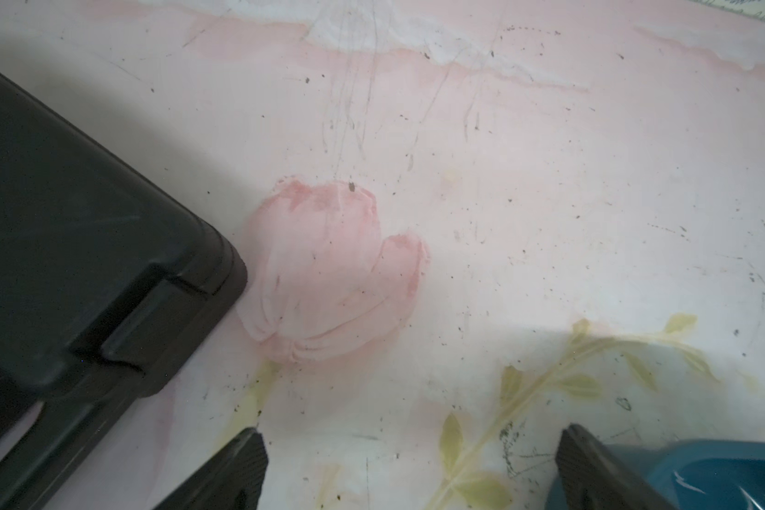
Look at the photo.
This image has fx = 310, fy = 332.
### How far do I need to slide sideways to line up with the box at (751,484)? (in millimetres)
Right 191 mm.

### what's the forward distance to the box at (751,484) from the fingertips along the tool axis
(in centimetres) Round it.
4 cm.

